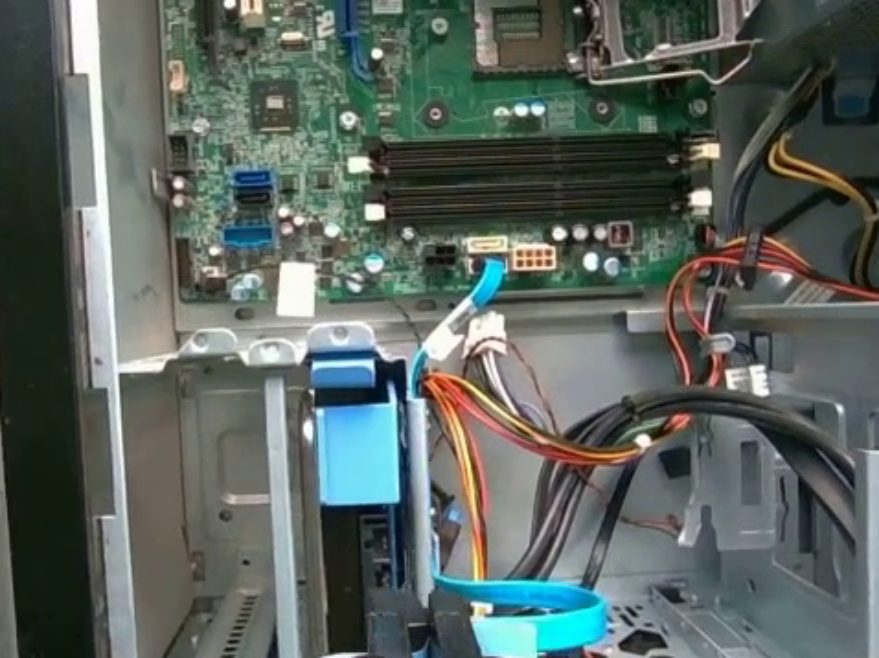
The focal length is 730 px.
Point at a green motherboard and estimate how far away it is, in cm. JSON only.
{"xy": [388, 122], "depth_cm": 33.1}
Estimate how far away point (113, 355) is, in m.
0.183
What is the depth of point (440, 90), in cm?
33.2
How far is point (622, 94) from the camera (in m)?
0.332
